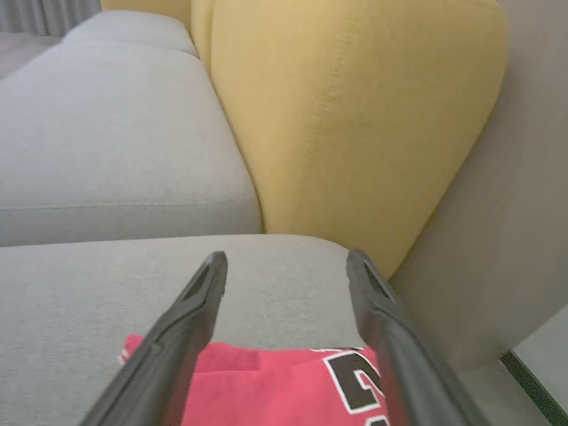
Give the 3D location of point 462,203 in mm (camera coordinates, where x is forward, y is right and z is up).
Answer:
(512, 308, 16)

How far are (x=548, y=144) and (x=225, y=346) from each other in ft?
1.546

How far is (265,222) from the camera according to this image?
542 mm

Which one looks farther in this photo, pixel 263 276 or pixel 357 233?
pixel 357 233

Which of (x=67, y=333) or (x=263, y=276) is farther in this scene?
(x=263, y=276)

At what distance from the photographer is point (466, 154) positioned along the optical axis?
18.23 inches

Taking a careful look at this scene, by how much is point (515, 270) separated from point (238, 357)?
1.441 feet

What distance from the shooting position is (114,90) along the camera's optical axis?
741 mm

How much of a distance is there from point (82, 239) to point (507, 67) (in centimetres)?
65.8

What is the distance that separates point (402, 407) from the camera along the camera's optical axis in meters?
0.059

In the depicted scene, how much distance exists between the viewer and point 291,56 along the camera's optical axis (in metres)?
0.451

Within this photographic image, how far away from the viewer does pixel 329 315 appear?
289 mm

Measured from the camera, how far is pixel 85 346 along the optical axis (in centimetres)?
21.5

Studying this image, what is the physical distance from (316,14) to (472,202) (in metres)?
0.374

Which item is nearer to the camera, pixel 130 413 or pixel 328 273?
pixel 130 413

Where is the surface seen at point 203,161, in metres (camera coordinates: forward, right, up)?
(0.547, -0.146, 0.093)

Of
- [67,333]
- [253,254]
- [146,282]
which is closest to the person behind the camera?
[67,333]

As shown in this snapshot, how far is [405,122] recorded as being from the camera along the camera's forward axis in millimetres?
406

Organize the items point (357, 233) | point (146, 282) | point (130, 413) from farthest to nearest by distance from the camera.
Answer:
point (357, 233) > point (146, 282) > point (130, 413)

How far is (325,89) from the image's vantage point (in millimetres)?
391

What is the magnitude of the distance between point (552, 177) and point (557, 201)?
0.109 feet

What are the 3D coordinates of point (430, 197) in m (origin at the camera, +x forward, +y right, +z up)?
(0.500, 0.245, 0.026)

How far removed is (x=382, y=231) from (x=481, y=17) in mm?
317
